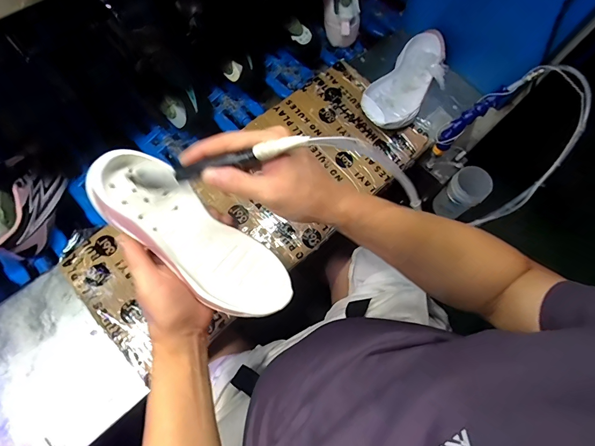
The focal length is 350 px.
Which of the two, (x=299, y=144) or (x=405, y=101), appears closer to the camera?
(x=299, y=144)

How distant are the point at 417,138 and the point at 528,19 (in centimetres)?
23.9

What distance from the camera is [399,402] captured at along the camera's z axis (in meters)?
0.246

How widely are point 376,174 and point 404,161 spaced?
0.061 m

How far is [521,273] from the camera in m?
0.353

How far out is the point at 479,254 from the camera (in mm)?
352

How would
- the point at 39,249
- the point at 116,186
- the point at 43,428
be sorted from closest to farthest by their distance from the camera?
the point at 116,186, the point at 43,428, the point at 39,249

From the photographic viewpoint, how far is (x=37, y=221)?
20.90 inches

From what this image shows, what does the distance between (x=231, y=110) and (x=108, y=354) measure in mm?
462

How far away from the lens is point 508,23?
24.11 inches

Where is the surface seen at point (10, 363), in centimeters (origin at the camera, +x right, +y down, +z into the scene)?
(-38.5, 18.9, 47.2)

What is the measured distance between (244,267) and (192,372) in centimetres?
12.0

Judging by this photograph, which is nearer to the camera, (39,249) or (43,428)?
(43,428)

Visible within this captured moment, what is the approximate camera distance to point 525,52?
0.663m

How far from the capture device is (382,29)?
2.564ft

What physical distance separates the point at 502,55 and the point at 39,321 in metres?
0.960

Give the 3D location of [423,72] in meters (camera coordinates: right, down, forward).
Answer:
(0.245, -0.294, 0.684)

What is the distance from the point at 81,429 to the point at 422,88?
0.765 metres

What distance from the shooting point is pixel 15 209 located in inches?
19.89

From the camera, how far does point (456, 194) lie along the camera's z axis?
70.7 centimetres

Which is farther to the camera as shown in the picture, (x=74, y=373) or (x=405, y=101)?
(x=405, y=101)

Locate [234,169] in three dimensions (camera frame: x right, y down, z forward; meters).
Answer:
(-0.054, -0.046, 0.303)

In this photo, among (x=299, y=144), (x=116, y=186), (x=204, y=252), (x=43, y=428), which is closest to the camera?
(x=299, y=144)
